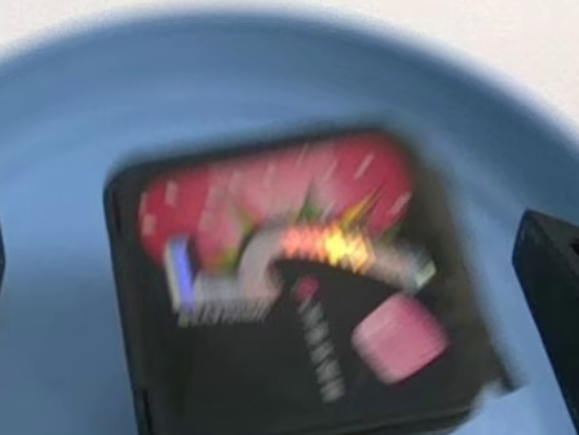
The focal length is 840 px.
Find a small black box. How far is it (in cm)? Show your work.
Pixel: (313, 360)
Endpoints: (126, 346), (473, 283)
Size in pixels = sqrt((473 - 126)^2 + (346 - 283)^2) = 353 px
Actual size: about 5.1 cm
Depth = focal length * actual size / size in pixels = 840 * 5.1 / 353 = 12.1 cm
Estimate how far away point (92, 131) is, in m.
0.204
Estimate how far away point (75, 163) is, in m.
0.202
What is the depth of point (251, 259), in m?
0.124
